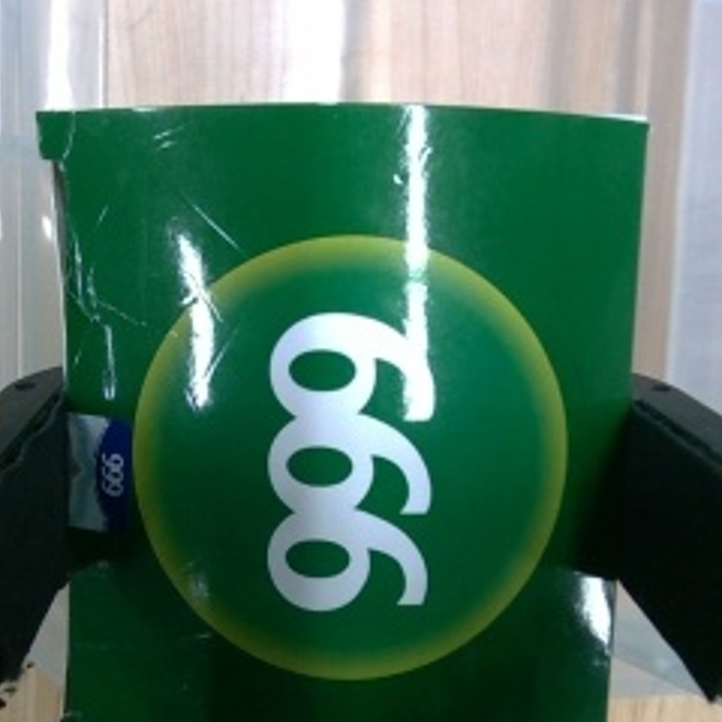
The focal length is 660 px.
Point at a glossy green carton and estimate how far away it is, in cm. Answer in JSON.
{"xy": [347, 272], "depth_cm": 7.2}
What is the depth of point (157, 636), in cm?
8.2
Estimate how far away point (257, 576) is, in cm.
7.8
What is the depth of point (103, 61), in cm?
20.0
